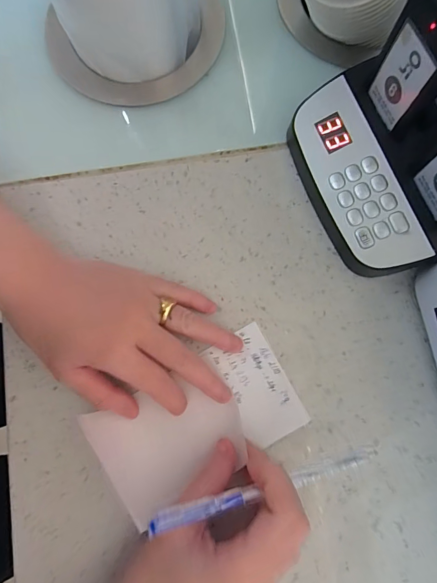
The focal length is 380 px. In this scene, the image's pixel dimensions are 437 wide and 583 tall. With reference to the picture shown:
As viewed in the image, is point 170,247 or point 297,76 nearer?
point 170,247

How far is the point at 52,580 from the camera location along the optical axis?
263mm

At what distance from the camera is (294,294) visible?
284mm

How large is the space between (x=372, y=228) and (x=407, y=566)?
227 mm

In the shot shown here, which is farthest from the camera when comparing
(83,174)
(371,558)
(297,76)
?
(297,76)

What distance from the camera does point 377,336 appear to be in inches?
11.01

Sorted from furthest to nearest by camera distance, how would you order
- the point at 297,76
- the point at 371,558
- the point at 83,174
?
the point at 297,76
the point at 83,174
the point at 371,558

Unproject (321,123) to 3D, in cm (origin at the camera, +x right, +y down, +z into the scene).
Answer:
(7.6, -12.3, 26.7)

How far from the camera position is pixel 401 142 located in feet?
0.83

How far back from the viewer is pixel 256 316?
11.09 inches

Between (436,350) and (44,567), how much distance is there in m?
0.31

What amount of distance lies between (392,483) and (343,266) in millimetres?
155

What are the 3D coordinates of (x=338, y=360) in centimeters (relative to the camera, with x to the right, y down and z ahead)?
(8.8, 5.0, 27.8)

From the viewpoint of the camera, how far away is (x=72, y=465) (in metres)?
0.27

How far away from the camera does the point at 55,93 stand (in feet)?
1.32

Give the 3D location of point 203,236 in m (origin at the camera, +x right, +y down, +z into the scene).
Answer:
(-0.012, -0.043, 0.290)

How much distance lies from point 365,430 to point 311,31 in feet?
1.08

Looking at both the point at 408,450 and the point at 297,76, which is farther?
the point at 297,76

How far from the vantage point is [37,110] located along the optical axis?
16.45 inches

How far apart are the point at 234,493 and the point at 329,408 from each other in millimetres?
93

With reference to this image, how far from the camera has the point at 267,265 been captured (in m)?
0.29

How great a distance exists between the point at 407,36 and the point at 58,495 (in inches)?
14.41
